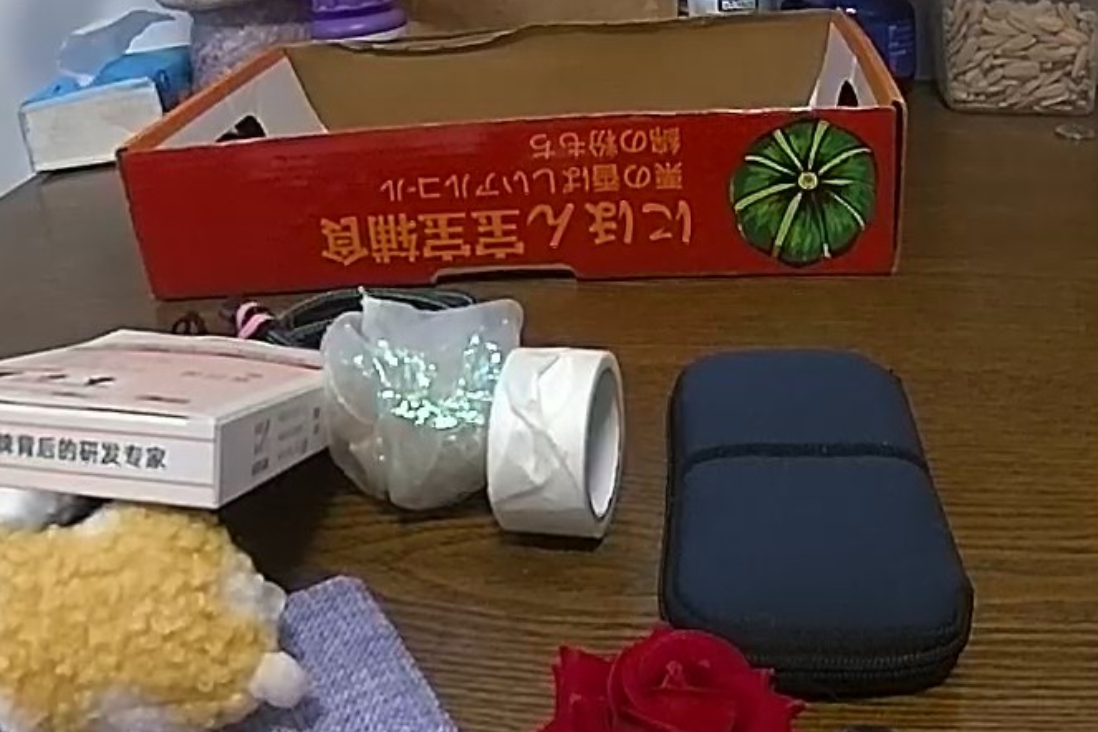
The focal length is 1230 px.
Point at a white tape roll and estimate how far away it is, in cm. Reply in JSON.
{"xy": [557, 419], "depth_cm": 31.4}
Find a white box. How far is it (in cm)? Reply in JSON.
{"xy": [161, 419], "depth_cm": 27.3}
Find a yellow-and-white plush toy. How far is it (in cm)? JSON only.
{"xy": [125, 628], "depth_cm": 25.8}
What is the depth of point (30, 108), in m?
0.796
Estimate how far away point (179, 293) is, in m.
0.550
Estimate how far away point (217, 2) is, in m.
0.767
